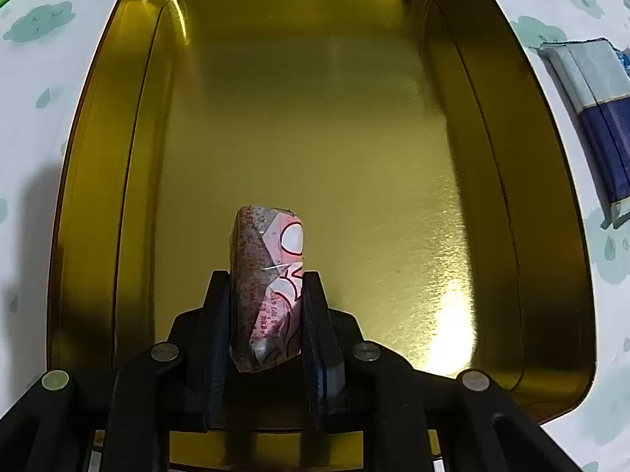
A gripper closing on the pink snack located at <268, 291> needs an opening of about 2.1 centimeters.
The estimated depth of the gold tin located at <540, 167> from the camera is 11.2 centimeters.
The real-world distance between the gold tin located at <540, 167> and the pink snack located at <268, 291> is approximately 11.3 centimeters.
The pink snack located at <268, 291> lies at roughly 10.4 centimeters from the camera.
